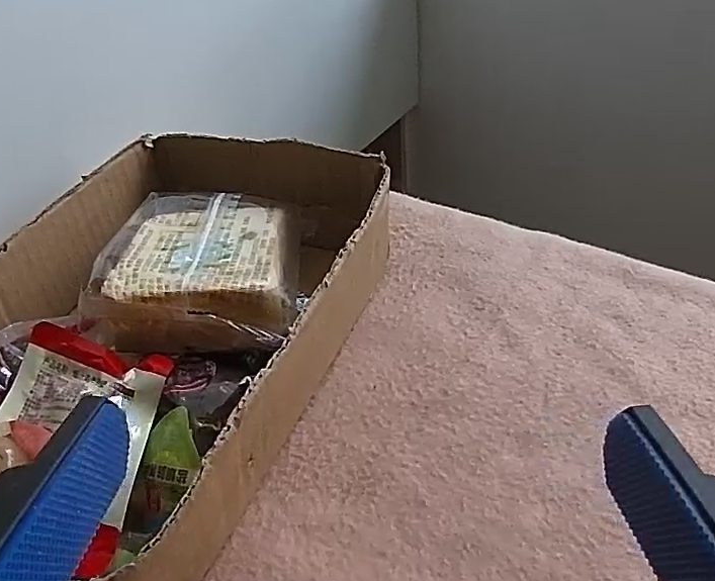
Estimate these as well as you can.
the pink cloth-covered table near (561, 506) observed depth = 229 mm.
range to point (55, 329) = 252 mm.
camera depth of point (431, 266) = 352 mm.
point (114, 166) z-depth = 347 mm.
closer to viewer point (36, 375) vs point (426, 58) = Point (36, 375).
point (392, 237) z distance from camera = 373 mm.
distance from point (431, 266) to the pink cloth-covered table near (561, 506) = 163 mm.
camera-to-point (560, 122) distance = 745 mm.
